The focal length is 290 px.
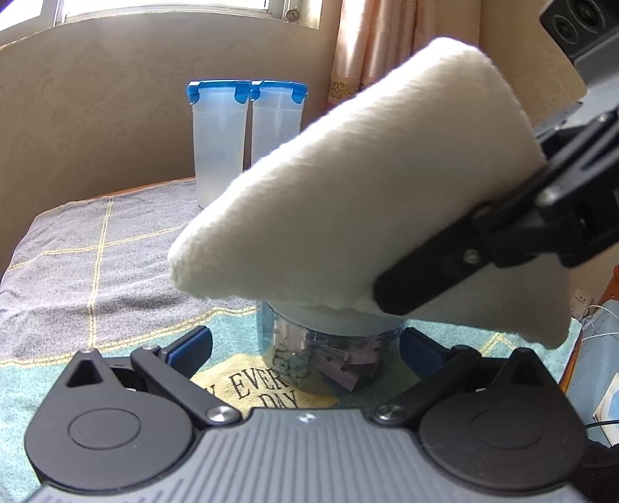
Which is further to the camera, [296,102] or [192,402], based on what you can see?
[296,102]

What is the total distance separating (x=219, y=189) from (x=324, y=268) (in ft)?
0.975

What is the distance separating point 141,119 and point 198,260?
623mm

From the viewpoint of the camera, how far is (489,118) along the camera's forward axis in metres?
0.061

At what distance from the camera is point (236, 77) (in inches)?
23.11

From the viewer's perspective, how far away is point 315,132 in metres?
0.079

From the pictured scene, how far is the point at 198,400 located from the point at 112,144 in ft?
2.194

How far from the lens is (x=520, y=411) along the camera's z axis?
1.90 inches

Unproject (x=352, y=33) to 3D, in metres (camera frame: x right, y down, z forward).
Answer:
(0.118, -0.584, 0.563)

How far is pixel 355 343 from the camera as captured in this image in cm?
13.0

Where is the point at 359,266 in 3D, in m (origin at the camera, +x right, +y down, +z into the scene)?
(0.017, 0.002, 0.093)

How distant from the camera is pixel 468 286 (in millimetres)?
92

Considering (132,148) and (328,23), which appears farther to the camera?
(328,23)

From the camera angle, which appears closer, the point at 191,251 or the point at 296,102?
the point at 191,251

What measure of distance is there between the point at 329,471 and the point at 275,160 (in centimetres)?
8.1

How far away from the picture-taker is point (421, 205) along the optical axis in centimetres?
7.9

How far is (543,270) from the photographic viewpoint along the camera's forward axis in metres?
0.081

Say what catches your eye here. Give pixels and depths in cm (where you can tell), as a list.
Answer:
- clear jar (329, 356)
- folded white towel (348, 217): 8.4 cm
